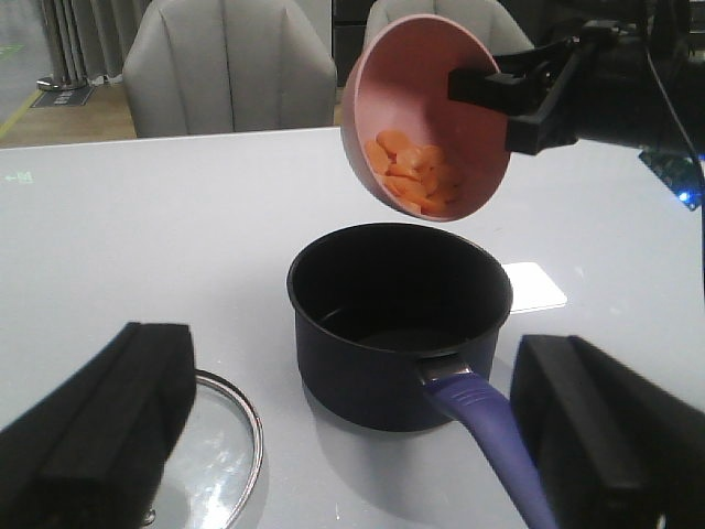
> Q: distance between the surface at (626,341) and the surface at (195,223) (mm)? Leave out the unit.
477
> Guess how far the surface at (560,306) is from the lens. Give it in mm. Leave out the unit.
522
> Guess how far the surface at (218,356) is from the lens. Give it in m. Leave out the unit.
0.461
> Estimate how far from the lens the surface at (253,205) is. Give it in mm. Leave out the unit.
694
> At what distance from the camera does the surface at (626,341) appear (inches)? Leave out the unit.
18.9
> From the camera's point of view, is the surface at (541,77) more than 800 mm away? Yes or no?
No.
